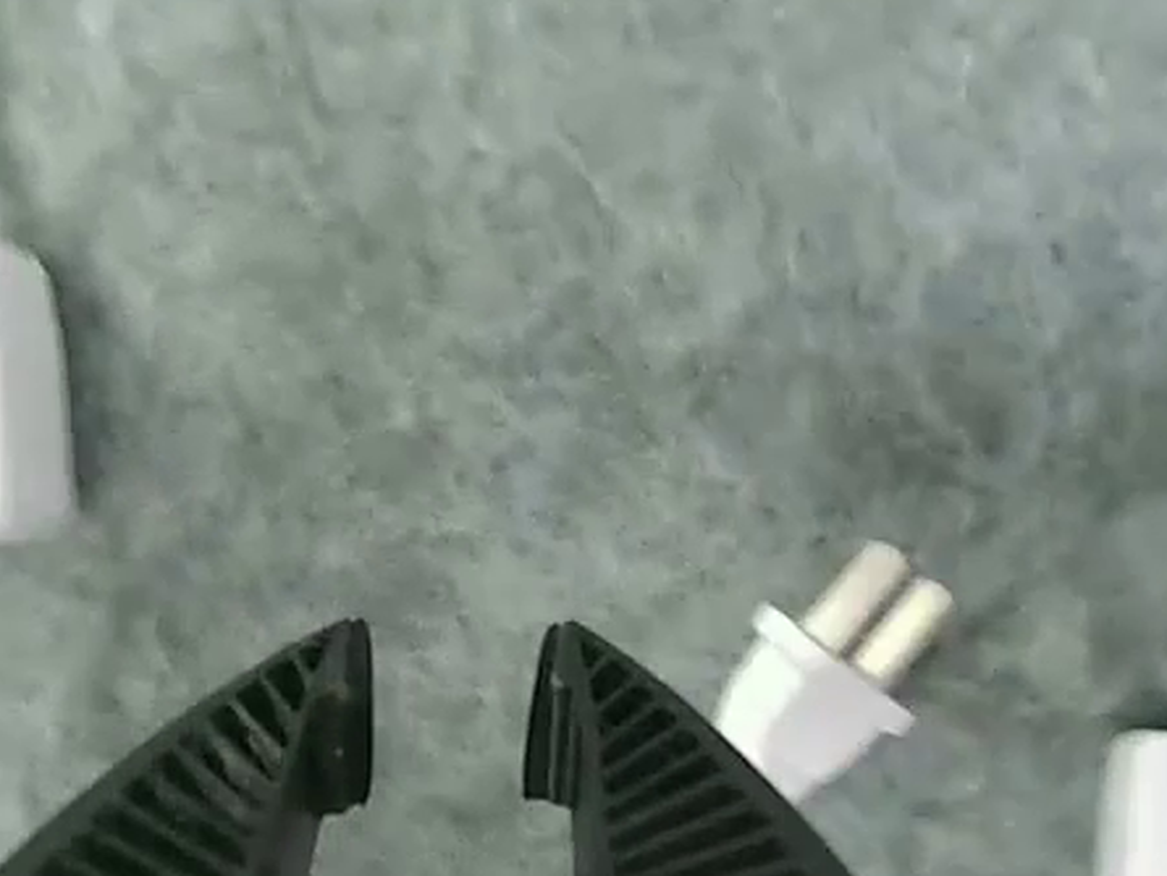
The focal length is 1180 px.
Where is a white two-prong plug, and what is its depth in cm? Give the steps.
Location: (806, 704)
Edge pixels: (792, 619), (903, 730)
Span in pixels = √((903 − 792)² + (730 − 619)²) = 157 px
Real span ≈ 2.1 cm
Depth = focal length × real span / span in pixels = 1180 × 2.1 / 157 = 15.8 cm
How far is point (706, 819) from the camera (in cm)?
9.5
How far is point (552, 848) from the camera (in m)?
0.176
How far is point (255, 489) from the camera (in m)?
0.196
